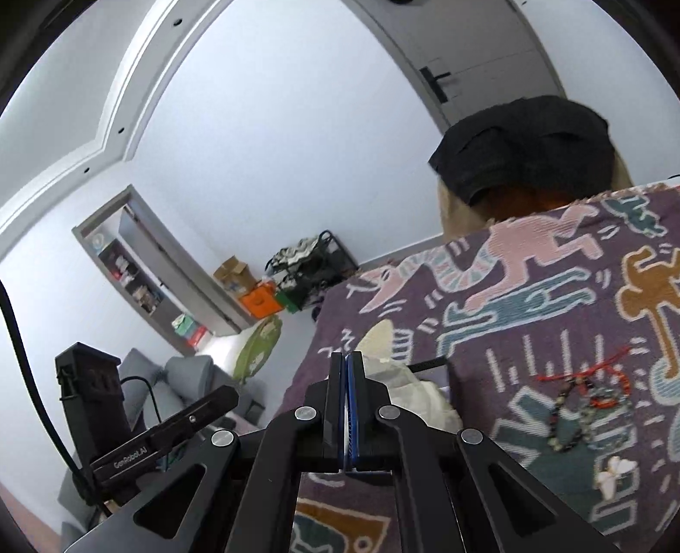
[request] the camera and pixel (537, 438) less than 70 millimeters apart?
[reply] No
[request] the camera and pixel (528, 263) less than 200 millimeters apart?
[reply] No
[request] the camera and pixel (259, 441) less than 28 millimeters apart?
[reply] No
